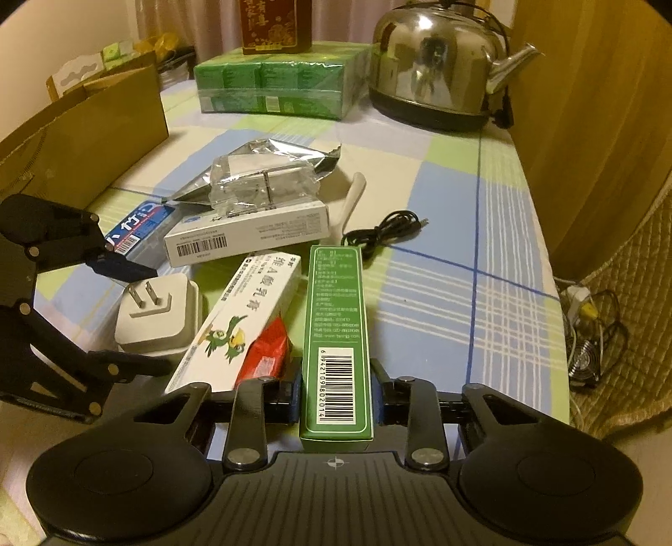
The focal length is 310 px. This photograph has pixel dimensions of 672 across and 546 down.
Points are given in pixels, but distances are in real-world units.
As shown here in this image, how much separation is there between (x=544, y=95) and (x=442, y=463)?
0.692m

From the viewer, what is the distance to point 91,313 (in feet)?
0.718

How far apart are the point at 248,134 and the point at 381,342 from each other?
1.182ft

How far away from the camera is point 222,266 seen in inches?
9.95

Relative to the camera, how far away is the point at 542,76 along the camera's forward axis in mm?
400

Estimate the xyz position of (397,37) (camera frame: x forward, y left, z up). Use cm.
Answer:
(36.2, -10.1, 39.4)

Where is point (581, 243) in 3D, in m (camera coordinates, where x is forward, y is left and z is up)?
(0.631, -0.654, 0.128)

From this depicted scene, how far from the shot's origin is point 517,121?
500 millimetres

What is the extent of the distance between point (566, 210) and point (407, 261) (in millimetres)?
626

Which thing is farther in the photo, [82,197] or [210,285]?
[82,197]

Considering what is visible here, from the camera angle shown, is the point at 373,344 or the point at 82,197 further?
the point at 82,197

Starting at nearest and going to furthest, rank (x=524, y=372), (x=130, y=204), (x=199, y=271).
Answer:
(x=524, y=372), (x=199, y=271), (x=130, y=204)

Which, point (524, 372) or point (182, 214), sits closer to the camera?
point (524, 372)

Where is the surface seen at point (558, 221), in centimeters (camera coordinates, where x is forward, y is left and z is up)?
(62.3, -56.0, 17.6)

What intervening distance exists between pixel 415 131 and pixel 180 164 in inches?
13.44

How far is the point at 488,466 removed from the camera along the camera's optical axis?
0.050m

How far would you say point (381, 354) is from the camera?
210 millimetres

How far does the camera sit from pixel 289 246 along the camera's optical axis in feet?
0.811

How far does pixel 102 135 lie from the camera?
0.949 feet

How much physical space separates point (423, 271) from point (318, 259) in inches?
5.07

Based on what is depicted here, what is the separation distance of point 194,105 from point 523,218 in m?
0.598

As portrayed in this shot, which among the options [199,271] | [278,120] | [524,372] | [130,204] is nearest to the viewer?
[524,372]

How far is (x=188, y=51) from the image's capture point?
1.143 m
